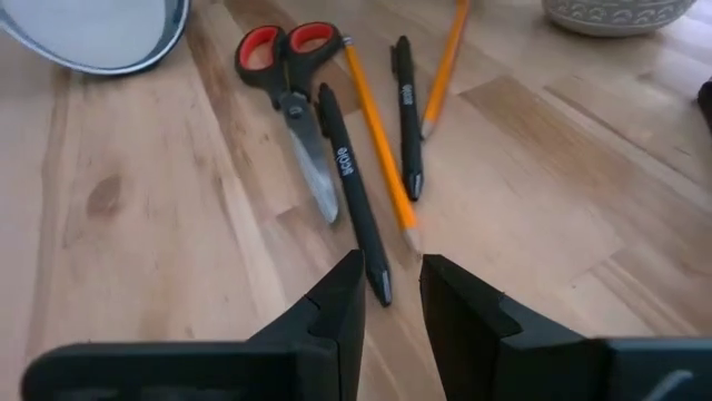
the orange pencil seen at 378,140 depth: 18 cm.
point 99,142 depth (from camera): 21 cm.
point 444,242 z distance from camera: 15 cm.
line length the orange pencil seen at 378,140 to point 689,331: 14 cm.
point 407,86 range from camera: 21 cm.
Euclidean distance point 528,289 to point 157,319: 14 cm.
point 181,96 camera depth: 24 cm.
